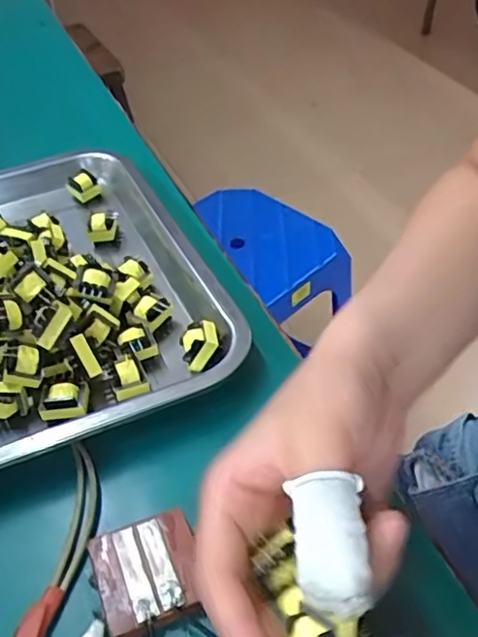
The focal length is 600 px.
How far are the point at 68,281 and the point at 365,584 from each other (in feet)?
0.845

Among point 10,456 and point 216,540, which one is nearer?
point 216,540

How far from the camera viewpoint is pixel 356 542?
0.202 m

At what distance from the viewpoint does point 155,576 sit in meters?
0.267

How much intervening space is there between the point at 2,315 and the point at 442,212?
0.858 ft

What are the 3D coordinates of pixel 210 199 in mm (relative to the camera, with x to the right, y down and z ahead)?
(-47, -195, 1007)

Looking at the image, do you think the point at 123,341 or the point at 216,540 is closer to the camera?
the point at 216,540

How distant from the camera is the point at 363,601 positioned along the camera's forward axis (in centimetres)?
18.9

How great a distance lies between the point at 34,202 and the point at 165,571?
35.8 cm

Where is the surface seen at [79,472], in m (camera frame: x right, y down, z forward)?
(-0.084, 0.081, 0.310)

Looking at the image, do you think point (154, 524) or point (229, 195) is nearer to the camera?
point (154, 524)

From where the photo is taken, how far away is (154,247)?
1.515 ft

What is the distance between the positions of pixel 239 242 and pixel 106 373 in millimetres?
628

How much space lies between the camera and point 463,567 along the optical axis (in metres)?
0.366

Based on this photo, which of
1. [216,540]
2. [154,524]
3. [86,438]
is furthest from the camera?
[86,438]

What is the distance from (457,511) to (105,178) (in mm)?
376

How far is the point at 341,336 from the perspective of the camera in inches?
11.06

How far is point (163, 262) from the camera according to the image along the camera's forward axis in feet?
1.486

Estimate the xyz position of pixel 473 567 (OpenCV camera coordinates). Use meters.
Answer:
(0.143, 0.152, 0.364)

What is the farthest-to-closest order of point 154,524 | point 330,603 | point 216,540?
point 154,524 → point 216,540 → point 330,603

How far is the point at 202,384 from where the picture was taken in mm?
332

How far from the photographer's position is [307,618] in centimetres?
19.4

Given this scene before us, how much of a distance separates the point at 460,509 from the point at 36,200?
40.7cm
